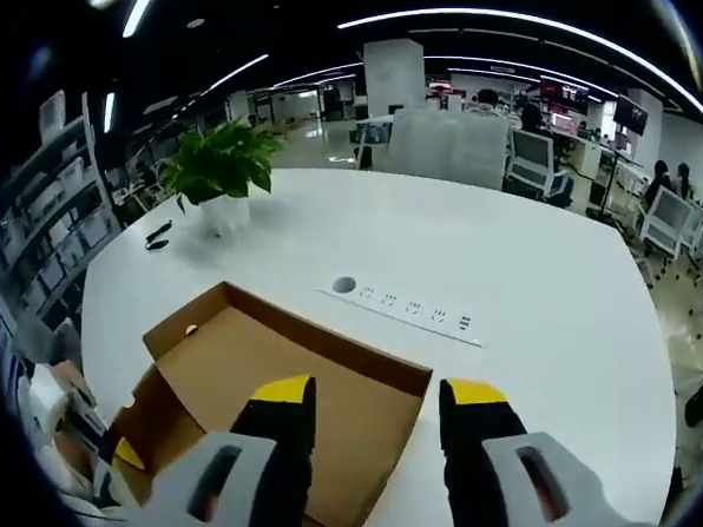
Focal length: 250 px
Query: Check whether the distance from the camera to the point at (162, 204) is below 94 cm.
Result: No
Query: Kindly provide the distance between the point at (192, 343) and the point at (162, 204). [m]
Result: About 1.535 m
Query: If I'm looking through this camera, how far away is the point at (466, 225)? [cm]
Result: About 54.6 cm
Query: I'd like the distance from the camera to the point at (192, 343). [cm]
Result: About 26.3 cm
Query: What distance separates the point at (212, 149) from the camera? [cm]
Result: About 50.0 cm
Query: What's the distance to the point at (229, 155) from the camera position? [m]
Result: About 0.524 m
